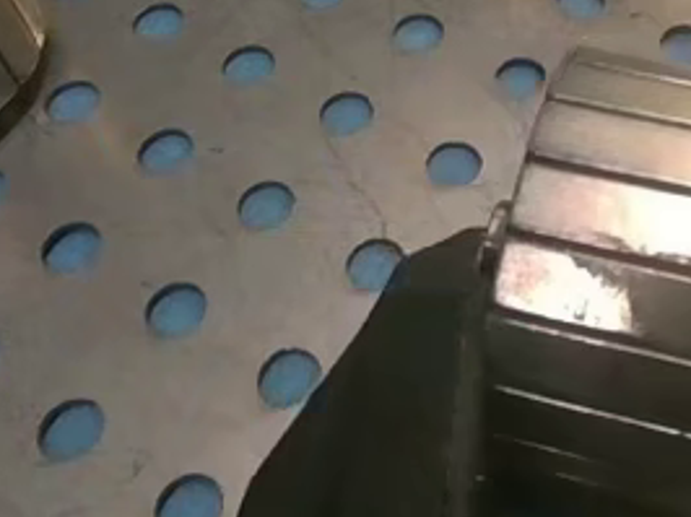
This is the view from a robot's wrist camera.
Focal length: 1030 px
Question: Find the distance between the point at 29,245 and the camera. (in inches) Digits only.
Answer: 5.3

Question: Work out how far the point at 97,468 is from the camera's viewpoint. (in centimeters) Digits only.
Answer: 11.6

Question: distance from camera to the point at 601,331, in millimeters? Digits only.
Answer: 81

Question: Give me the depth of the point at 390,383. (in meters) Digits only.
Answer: 0.074

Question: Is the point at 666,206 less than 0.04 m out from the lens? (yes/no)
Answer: no

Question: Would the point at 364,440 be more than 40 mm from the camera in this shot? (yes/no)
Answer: yes

